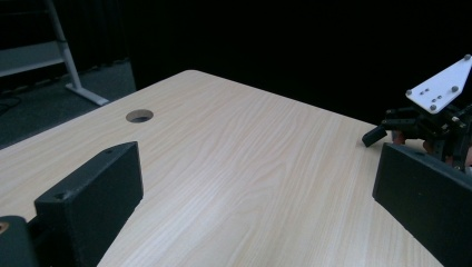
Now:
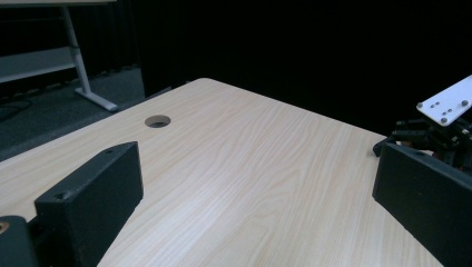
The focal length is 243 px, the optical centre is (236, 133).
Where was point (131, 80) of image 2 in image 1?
[123, 75]
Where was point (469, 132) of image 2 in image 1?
[459, 120]
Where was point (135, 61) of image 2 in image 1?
[126, 55]
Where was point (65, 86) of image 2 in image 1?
[55, 82]
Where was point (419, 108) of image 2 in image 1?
[408, 95]
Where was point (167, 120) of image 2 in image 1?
[150, 115]
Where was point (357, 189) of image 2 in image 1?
[345, 181]
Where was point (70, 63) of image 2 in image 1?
[59, 59]
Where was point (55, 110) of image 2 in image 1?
[45, 107]
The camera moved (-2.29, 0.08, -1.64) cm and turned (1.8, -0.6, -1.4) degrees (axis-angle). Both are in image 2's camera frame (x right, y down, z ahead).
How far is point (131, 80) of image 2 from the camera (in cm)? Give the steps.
Same point in image 1: (123, 75)
Lens distortion: small
With the camera's turn undone = (123, 75) rotated by (-1.8, 0.6, 1.4) degrees = (128, 81)
Disparity in x = 128 - 131 = -3 px, too small to triangulate
Depth by eye ≈ 227.9 cm
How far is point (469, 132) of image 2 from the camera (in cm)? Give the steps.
Same point in image 1: (459, 120)
Lens distortion: small
With the camera's turn undone = (459, 120) rotated by (-1.8, 0.6, 1.4) degrees = (464, 133)
Disparity in x = 464 - 469 = -5 px, too small to triangulate
Depth by eye ≈ 32.1 cm
